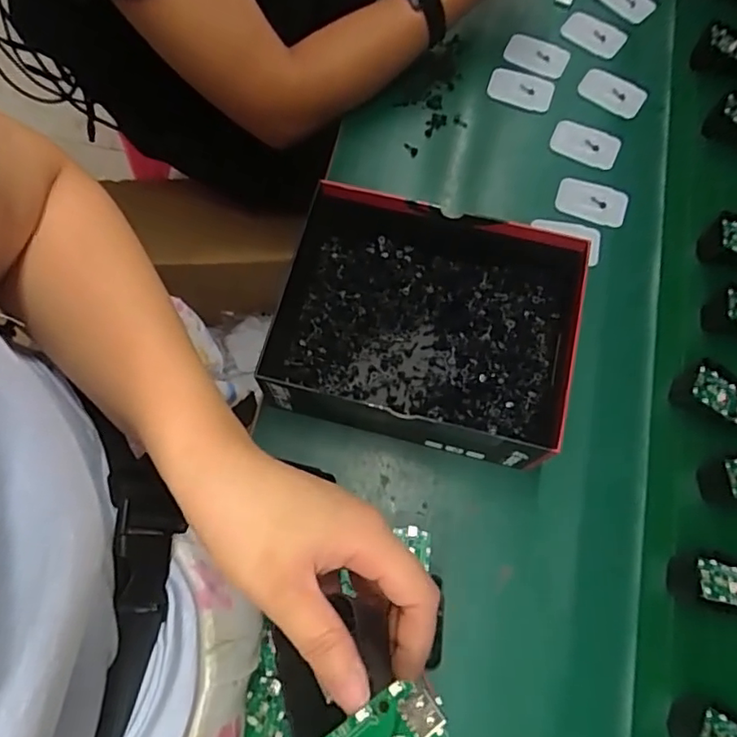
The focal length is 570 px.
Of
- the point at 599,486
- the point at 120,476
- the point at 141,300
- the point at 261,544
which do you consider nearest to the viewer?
the point at 261,544

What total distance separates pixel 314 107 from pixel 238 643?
0.534m

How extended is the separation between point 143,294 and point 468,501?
1.102 ft

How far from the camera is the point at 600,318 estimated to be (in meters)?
0.579

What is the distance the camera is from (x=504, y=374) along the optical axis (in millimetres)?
515

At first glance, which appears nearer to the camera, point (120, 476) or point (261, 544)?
point (261, 544)

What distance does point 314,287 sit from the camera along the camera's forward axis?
0.553 meters

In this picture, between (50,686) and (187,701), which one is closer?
(50,686)

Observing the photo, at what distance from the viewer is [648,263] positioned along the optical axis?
1.870 ft

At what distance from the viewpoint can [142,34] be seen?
0.541 meters

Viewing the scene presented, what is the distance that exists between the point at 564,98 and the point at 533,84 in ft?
0.126

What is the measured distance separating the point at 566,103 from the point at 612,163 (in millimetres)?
92

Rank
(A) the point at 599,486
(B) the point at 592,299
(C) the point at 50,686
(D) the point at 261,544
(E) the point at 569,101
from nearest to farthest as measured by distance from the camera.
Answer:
(C) the point at 50,686, (D) the point at 261,544, (A) the point at 599,486, (B) the point at 592,299, (E) the point at 569,101

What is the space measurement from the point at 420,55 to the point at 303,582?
2.081 ft

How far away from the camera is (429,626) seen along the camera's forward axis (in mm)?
233

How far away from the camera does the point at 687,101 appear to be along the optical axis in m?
0.681

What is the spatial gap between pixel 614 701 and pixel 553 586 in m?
0.089

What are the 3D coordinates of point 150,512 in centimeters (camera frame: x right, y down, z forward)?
(-10.9, 7.3, 28.9)

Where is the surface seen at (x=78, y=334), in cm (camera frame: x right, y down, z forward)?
(-13.3, -1.5, 26.3)

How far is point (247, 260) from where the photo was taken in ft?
3.192

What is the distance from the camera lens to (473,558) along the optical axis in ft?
1.607

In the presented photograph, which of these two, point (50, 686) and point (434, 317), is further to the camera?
point (434, 317)

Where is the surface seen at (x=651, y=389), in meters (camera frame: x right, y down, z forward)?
(0.268, 0.020, 0.543)
